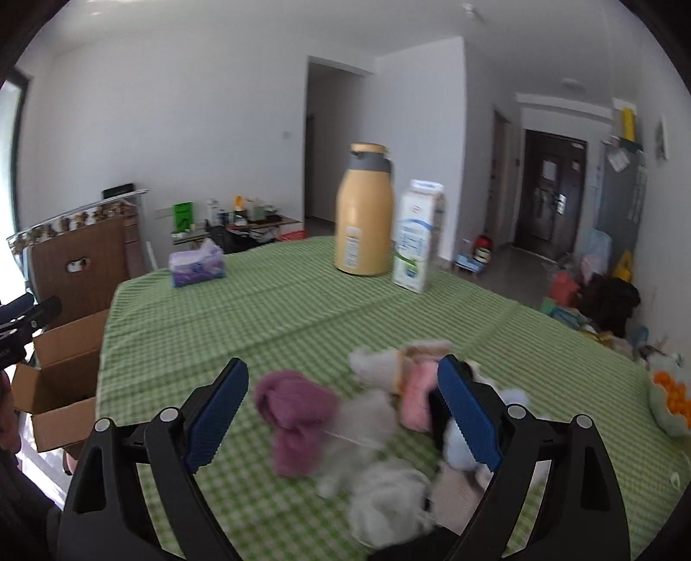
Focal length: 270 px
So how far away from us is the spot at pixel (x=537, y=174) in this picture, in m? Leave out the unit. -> 3.355
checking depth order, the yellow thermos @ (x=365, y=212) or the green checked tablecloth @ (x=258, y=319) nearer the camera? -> green checked tablecloth
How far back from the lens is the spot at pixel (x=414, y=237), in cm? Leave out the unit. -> 52.9
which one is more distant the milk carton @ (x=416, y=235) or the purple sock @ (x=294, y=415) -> milk carton
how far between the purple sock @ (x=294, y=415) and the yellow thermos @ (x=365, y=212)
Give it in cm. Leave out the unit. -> 47.2
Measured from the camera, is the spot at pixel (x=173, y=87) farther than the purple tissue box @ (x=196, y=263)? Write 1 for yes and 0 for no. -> 1
